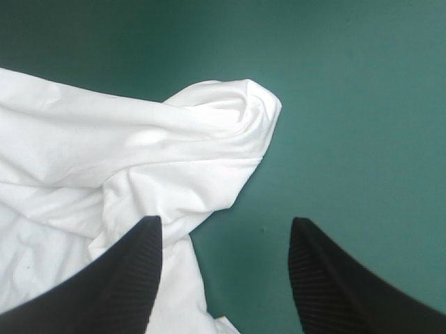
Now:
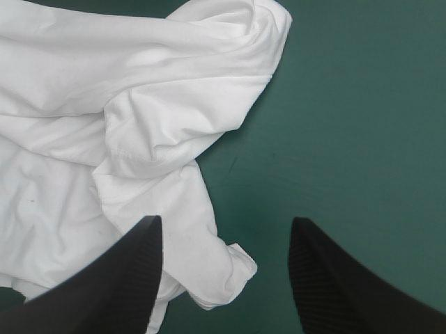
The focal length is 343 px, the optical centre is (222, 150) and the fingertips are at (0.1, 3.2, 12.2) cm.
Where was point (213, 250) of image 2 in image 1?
[202, 328]
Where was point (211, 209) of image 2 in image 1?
[201, 284]
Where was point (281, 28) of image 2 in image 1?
[271, 116]
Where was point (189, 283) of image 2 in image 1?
out of view
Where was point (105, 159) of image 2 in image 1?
[101, 233]
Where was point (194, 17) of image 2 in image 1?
[191, 102]
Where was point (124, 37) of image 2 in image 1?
[125, 118]
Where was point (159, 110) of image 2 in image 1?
[155, 189]
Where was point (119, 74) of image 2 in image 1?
[119, 154]
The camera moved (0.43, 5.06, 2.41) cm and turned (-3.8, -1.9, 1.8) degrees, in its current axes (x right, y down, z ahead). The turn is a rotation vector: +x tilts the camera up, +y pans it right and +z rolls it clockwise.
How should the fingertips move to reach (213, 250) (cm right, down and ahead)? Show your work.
Same point in image 1: (202, 328)
Lens distortion: small
Without the rotation = (202, 328) rotated by (3.8, 1.9, -1.8) degrees = (219, 300)
Disparity in y = 300 - 250 = 50 px
Pixels from centre = 300 - 150 = 150 px
Depth = (focal length × move down - pixels from centre × move ahead) / disparity = (343 × 5.06 - 150 × 2.41) / 50 = (1735.58 - 361.5) / 50 = 1374.08 / 50 = 27.5 cm
Right of the camera = (x - centre x) × depth / focal length = (213 - 222) × 27.5 / 343 = -0.7 cm
Down from the camera = (y - centre y) × depth / focal length = (250 - 150) × 27.5 / 343 = 8.0 cm
Offset = (right, down, depth) - fingertips = (-0.7, 8.0, 27.5) - (0.1, 3.2, 12.2) = (-0.8, 4.8, 15.3) cm
Between the fingers? no
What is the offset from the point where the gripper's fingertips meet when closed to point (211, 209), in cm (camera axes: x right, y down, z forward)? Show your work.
Same point in image 1: (201, 284)
Lens distortion: small
Without the rotation = (201, 284) rotated by (3.8, 1.9, -1.8) degrees = (217, 259)
Disparity in y = 259 - 209 = 50 px
Pixels from centre = 259 - 150 = 109 px
Depth = (focal length × move down - pixels from centre × move ahead) / disparity = (343 × 5.06 - 109 × 2.41) / 50 = (1735.58 - 262.69) / 50 = 1472.89 / 50 = 29.5 cm
Right of the camera = (x - centre x) × depth / focal length = (211 - 222) × 29.5 / 343 = -0.9 cm
Down from the camera = (y - centre y) × depth / focal length = (209 - 150) × 29.5 / 343 = 5.1 cm
Offset = (right, down, depth) - fingertips = (-0.9, 5.1, 29.5) - (0.1, 3.2, 12.2) = (-1.0, 1.9, 17.3) cm
Between the fingers? no
